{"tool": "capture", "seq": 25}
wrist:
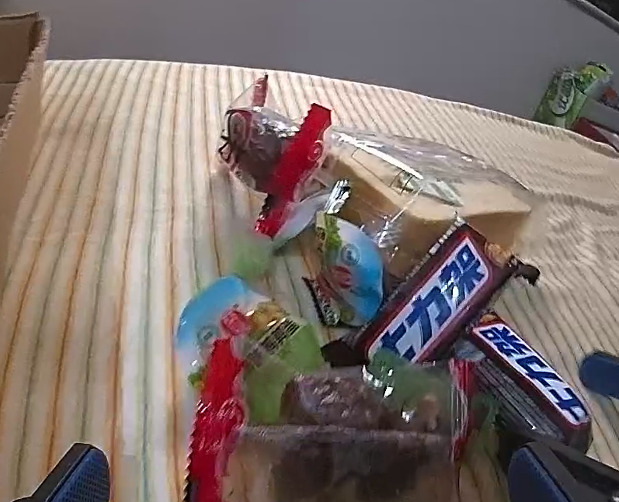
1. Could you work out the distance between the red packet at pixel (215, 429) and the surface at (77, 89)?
~26.0 centimeters
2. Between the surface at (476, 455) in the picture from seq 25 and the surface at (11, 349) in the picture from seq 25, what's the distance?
~15.7 centimeters
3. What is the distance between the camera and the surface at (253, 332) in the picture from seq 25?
~13.6 centimeters
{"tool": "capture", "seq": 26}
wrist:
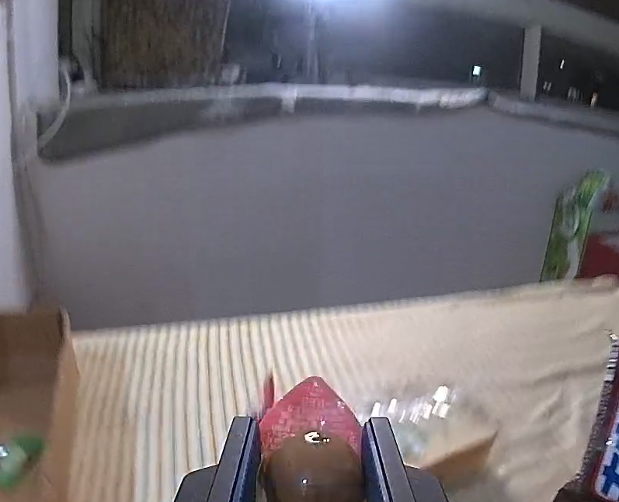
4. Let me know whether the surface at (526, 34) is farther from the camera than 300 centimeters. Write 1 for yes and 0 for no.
0
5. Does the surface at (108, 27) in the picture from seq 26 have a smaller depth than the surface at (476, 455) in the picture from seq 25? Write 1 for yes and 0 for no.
0
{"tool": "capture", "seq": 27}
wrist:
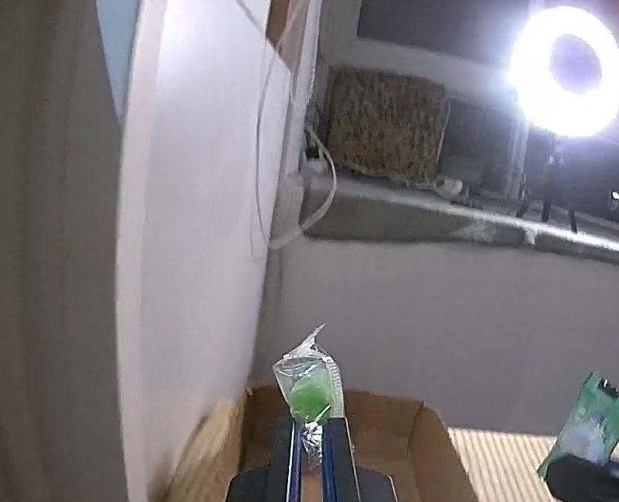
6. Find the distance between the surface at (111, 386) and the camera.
~20.5 centimeters
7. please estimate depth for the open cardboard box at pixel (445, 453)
~33.2 centimeters
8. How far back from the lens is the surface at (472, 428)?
~89.6 centimeters
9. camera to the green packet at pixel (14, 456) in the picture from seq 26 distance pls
~25.0 centimeters
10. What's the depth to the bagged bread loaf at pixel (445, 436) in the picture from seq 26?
~25.4 centimeters
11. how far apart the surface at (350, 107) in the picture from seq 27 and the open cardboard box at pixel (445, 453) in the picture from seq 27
~124.4 centimeters
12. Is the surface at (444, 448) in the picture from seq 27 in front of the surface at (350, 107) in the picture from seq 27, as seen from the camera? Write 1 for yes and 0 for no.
1
